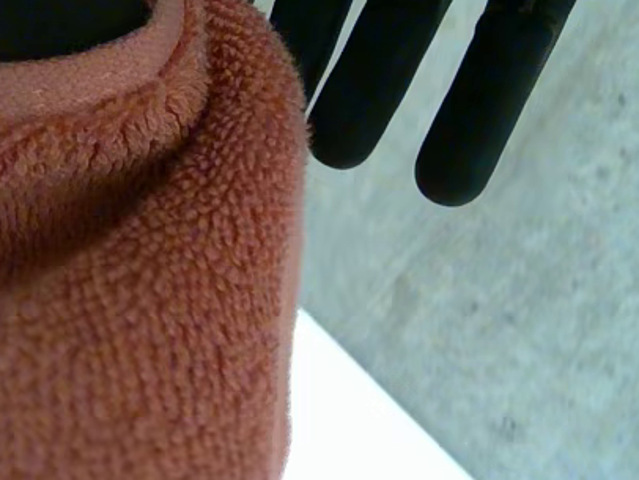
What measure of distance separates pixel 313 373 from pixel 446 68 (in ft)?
1.281

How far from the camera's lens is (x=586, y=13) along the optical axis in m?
0.685

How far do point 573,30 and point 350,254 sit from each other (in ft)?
1.199

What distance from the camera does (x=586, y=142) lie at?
0.689 meters

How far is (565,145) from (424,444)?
362 millimetres

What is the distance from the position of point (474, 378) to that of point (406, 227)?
190mm

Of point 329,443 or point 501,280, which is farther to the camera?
point 501,280

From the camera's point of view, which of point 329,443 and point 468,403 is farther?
point 468,403

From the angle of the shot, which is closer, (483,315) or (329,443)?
(329,443)

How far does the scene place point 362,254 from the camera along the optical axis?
80.0 cm

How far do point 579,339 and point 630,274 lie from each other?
0.085 metres

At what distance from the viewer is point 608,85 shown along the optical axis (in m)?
0.678

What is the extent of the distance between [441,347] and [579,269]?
177mm

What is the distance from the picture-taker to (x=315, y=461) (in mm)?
543

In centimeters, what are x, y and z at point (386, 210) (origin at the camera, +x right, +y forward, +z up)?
(8.2, 78.6, 3.8)

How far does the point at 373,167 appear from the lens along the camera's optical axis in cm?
79.2

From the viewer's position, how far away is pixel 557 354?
0.706 metres

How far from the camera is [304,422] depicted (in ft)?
1.908

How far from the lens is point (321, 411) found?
0.619 m

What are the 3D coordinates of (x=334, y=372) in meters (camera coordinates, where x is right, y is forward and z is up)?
(0.015, 0.714, -0.147)

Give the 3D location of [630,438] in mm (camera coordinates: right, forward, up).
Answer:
(314, 679, -200)
